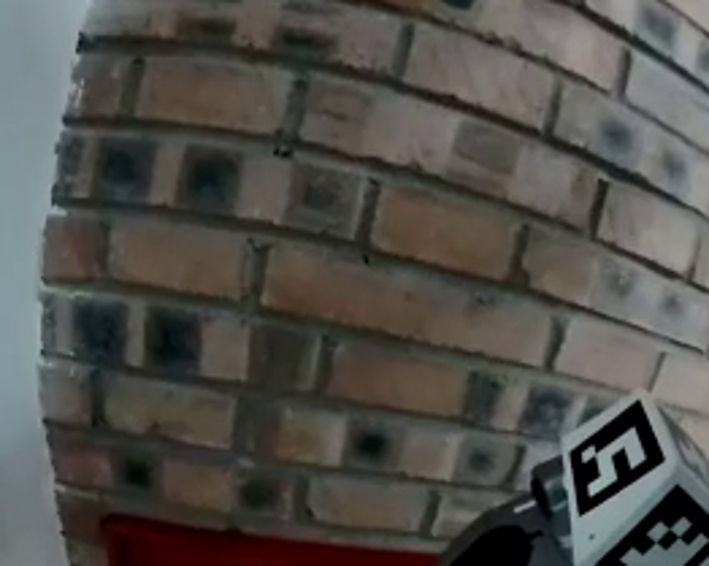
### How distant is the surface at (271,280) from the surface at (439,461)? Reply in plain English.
The real-world distance between the surface at (439,461) and the surface at (271,280) is approximately 0.207 meters.

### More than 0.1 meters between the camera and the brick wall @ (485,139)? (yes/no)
yes

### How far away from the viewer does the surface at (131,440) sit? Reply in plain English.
The camera depth at the surface at (131,440) is 0.313 meters.

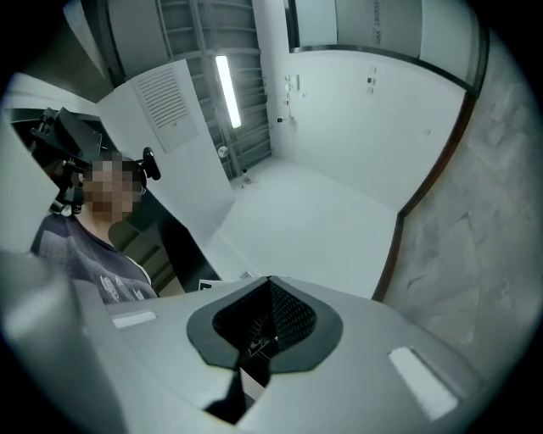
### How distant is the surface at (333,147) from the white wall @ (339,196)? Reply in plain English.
The real-world distance between the white wall @ (339,196) and the surface at (333,147) is approximately 0.929 meters.

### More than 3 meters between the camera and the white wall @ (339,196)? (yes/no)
no

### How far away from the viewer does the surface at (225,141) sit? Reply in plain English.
The camera depth at the surface at (225,141) is 2.180 meters.

